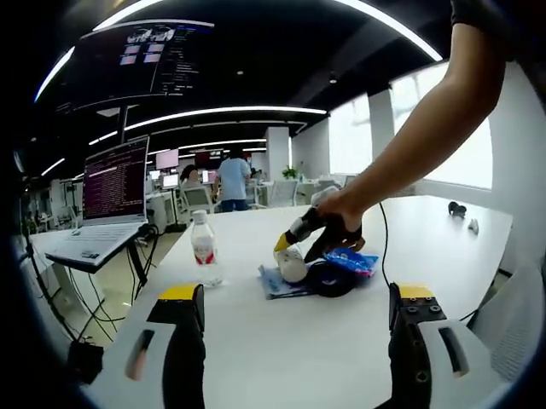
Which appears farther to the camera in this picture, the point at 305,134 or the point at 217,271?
the point at 305,134

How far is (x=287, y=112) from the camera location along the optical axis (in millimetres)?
4867

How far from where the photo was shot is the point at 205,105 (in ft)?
11.213

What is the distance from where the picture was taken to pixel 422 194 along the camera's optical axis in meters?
2.205

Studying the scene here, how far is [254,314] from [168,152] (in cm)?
363.2

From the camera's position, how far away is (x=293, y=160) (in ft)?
22.299

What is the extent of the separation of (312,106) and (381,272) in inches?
188.11

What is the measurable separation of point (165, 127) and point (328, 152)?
5.036 metres

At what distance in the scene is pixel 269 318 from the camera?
0.282 meters

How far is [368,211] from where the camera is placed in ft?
3.341

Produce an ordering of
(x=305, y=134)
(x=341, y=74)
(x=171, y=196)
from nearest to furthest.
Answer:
1. (x=341, y=74)
2. (x=171, y=196)
3. (x=305, y=134)

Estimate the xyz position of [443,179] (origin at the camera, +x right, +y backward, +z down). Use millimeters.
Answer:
(2149, -1844, -434)

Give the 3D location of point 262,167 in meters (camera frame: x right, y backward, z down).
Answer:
(-0.988, -6.105, -1.483)

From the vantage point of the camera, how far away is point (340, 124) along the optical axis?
4128 mm

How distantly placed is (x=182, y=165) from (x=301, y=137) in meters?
4.333

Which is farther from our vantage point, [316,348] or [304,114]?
[304,114]

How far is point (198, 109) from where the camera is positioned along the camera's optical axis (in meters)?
3.366

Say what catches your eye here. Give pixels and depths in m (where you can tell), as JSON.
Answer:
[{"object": "laptop", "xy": [107, 200]}, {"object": "dark roll", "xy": [331, 279], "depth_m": 0.375}]
